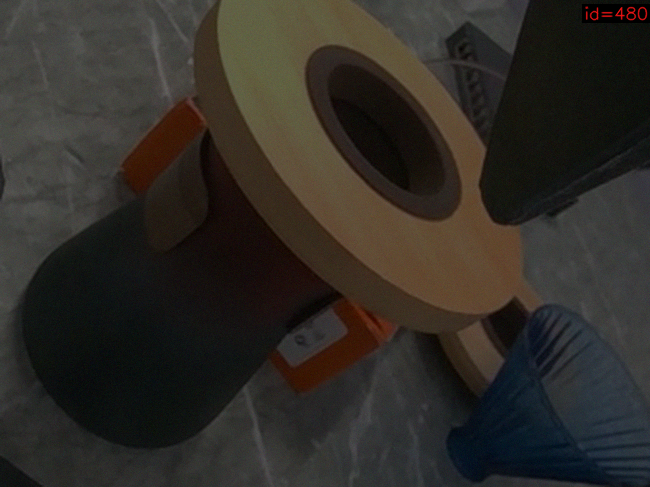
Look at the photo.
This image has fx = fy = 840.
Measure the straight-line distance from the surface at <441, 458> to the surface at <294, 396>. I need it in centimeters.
I get 10 cm.

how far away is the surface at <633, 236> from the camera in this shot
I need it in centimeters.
Roughly 84 cm.

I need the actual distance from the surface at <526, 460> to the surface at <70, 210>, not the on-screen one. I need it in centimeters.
My estimate is 24 cm.

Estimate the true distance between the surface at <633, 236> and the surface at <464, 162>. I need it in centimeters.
roughly 62 cm

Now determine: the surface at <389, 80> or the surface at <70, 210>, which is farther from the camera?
It's the surface at <70, 210>.

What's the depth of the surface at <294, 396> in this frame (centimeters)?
Roughly 38 cm.

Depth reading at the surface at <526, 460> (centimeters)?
It's about 40 cm away.

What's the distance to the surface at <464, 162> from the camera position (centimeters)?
Its depth is about 28 cm.

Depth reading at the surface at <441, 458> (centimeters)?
I'd estimate 44 cm.

